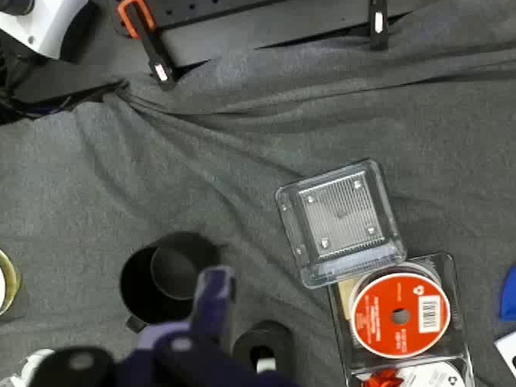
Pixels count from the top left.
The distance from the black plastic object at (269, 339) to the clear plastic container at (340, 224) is 14.0 cm.
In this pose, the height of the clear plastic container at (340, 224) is 4.6 cm.
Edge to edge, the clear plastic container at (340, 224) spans 11.2 cm.
